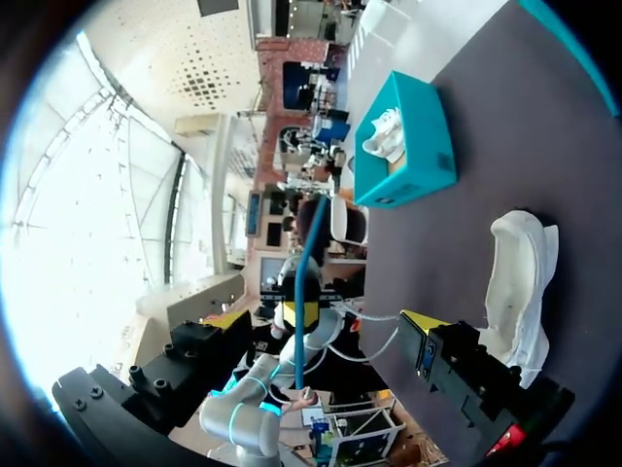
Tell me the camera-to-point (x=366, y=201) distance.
Approximately 66 cm.
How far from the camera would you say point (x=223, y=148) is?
Approximately 583 cm.
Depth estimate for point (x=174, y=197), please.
Approximately 589 cm.
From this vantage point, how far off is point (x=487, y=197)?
Approximately 29 cm.
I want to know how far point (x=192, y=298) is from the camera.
Approximately 536 cm.
